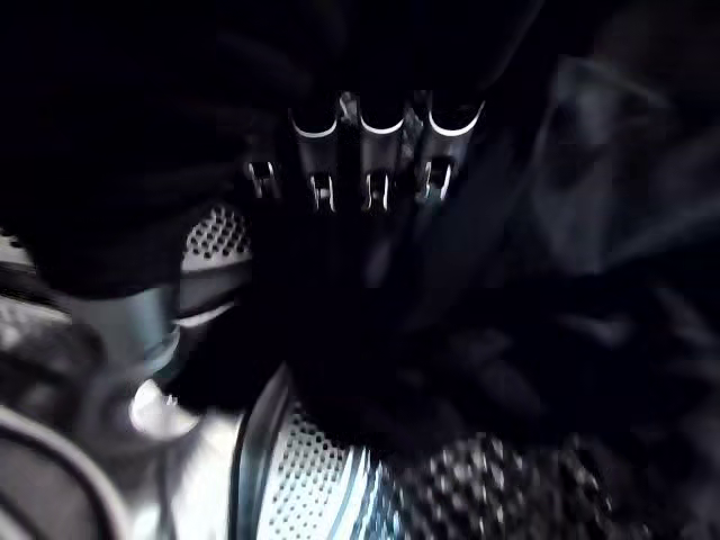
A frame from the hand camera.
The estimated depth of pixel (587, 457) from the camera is 68 mm.
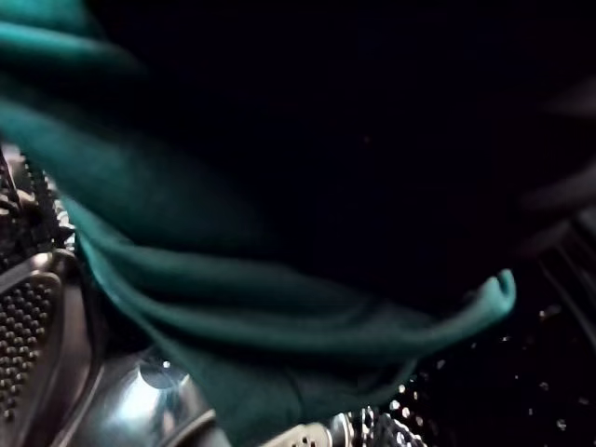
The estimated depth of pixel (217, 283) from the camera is 76 mm.
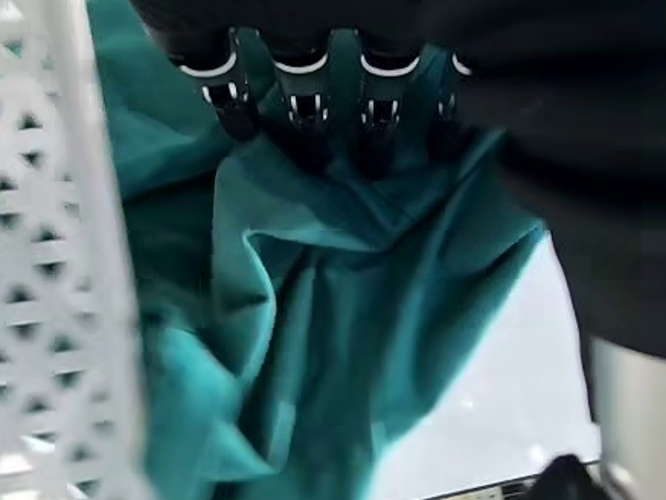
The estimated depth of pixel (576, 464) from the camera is 135 mm.
